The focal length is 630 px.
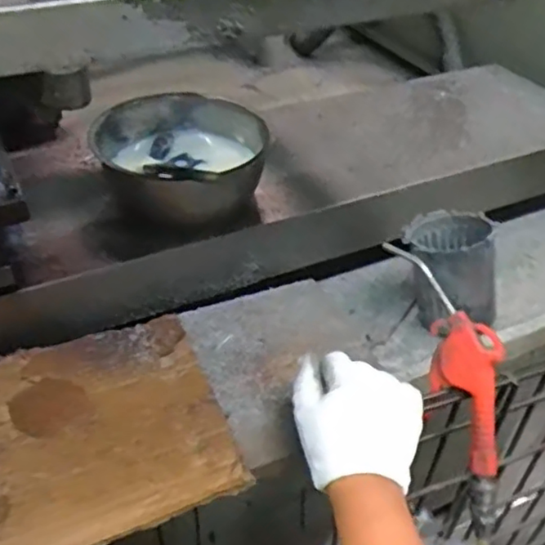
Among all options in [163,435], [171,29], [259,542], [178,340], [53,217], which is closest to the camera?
[171,29]

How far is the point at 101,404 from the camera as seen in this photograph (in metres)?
0.55

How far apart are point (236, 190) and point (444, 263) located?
234 millimetres

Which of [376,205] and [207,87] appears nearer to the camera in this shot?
[376,205]

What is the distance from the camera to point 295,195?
2.410ft

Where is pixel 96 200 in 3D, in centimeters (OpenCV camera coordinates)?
(-19.4, -7.9, 69.3)

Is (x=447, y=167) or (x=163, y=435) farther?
(x=447, y=167)

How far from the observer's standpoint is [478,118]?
90.1 cm

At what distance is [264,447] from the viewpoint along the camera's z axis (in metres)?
0.52

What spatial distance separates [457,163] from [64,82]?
0.54 metres

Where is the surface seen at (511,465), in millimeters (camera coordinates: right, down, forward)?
(263, 212, 688)

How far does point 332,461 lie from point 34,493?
8.90 inches

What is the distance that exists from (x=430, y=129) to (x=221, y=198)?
374mm

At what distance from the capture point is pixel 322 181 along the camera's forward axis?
0.75 metres

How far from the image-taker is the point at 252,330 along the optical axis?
0.63 metres

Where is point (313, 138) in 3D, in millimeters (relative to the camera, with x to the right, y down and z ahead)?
(55, -179, 840)

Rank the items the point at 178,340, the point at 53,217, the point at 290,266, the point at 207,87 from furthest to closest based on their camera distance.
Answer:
the point at 207,87 → the point at 290,266 → the point at 53,217 → the point at 178,340

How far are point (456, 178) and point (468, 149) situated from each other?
0.203 feet

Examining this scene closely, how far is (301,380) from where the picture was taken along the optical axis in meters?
0.50

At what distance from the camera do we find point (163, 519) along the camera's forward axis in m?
0.46

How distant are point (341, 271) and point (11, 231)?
1.312ft

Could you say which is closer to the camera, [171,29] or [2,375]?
[171,29]

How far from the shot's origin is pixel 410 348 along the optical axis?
716mm
